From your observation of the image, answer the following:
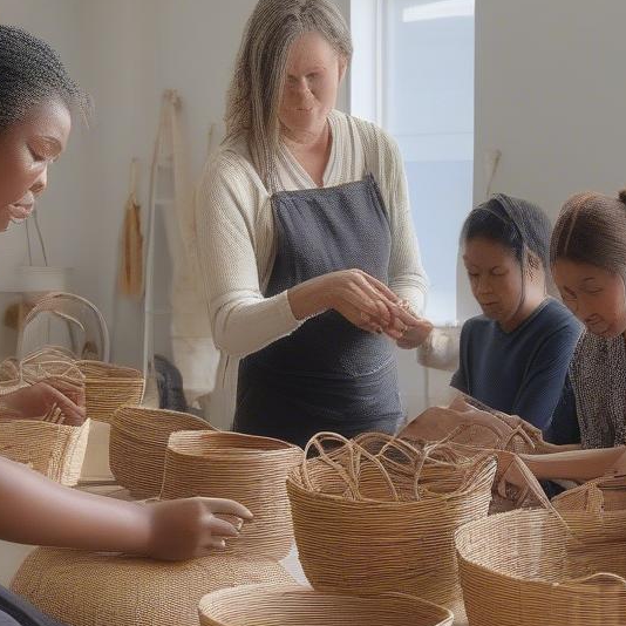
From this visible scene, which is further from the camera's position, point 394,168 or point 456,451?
point 394,168

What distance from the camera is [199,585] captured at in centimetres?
233

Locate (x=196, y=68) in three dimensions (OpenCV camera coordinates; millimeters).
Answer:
(-520, -1087, 6736)

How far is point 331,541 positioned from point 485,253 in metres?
1.13

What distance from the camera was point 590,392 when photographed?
2955 millimetres

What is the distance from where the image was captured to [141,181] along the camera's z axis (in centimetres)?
707

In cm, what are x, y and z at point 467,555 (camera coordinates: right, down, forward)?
(21, 33, 203)

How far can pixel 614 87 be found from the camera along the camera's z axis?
4.74 m

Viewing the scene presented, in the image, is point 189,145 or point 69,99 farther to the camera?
point 189,145

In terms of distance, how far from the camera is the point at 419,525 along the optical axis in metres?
2.19

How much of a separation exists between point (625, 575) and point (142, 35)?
17.3ft

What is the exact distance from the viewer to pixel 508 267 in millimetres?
3176

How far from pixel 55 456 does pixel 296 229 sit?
666mm

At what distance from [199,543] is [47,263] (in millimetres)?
5622

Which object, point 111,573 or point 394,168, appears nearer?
point 111,573

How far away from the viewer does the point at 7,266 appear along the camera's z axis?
24.2ft

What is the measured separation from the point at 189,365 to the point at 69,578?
406cm

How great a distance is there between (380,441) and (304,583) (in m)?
0.42

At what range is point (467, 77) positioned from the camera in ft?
18.5

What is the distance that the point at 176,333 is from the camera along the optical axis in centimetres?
654

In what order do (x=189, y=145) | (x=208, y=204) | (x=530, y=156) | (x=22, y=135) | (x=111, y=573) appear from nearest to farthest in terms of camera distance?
(x=22, y=135) < (x=111, y=573) < (x=208, y=204) < (x=530, y=156) < (x=189, y=145)

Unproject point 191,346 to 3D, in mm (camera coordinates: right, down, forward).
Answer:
(-523, 144, 6478)

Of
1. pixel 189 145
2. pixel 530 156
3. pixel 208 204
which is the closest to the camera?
pixel 208 204
